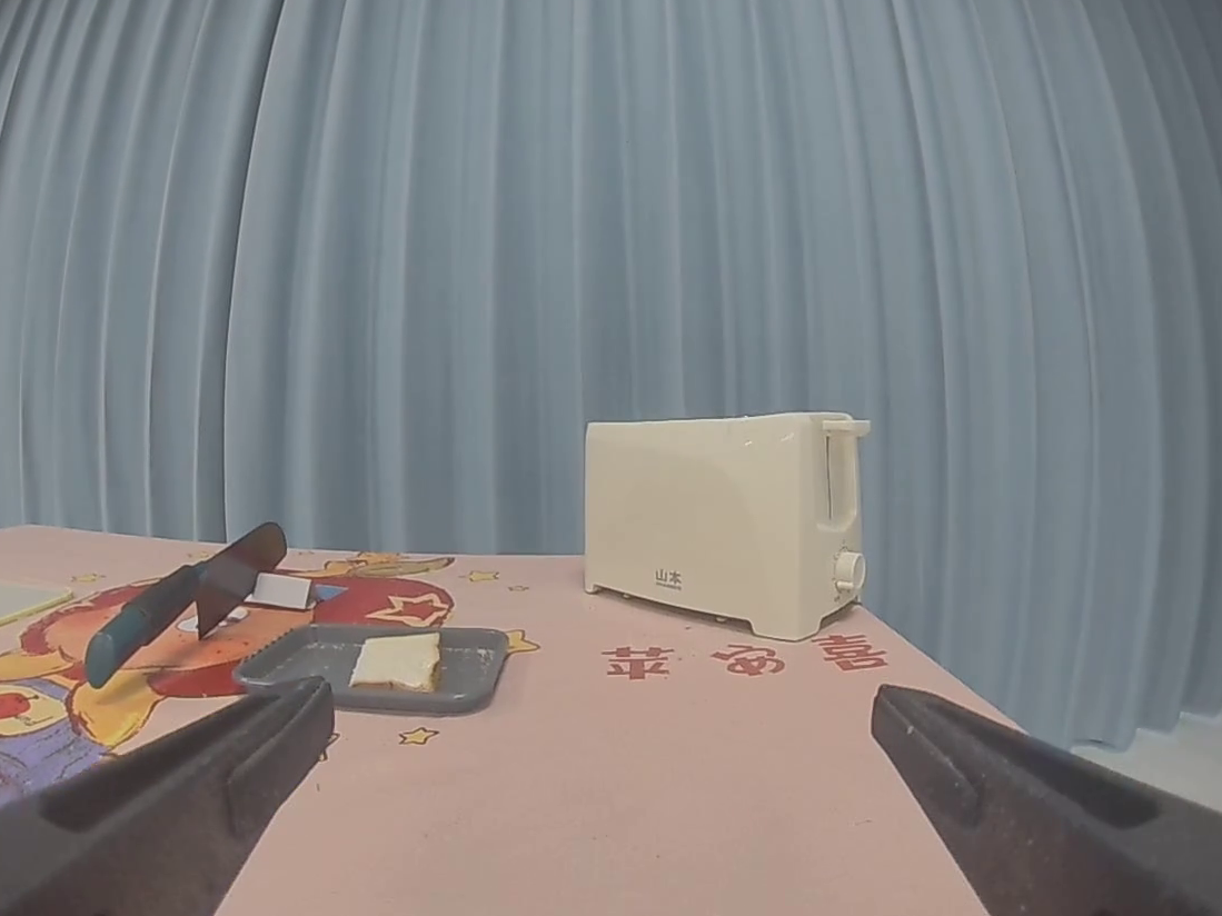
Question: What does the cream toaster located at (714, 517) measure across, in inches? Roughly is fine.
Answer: About 6 inches

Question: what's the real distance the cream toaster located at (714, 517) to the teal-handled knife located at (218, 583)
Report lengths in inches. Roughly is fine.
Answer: About 15 inches

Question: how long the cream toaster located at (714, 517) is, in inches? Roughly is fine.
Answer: About 9 inches

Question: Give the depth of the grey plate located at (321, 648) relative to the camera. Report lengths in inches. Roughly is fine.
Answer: About 15 inches

